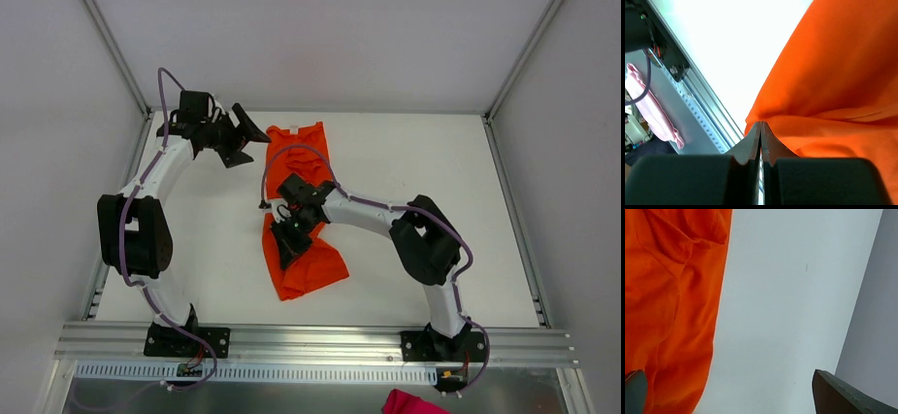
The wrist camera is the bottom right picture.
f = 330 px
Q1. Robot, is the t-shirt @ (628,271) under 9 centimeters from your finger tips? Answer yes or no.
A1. no

